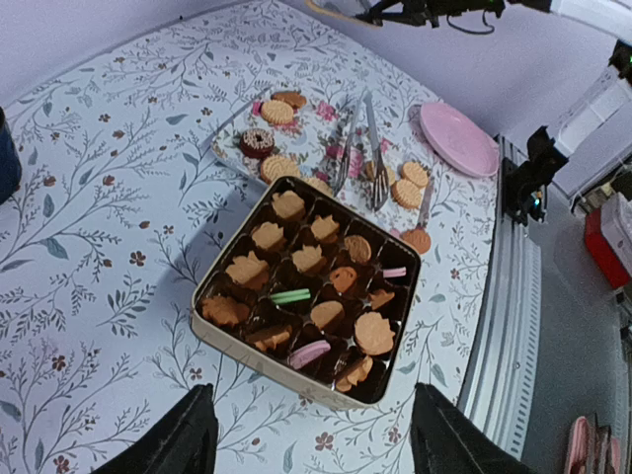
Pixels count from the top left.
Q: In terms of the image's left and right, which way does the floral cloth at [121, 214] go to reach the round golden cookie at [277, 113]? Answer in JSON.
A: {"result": "right"}
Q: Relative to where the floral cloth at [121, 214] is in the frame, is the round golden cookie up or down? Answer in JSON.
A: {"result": "up"}
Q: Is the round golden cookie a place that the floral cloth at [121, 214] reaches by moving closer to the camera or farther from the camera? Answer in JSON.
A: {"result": "farther"}
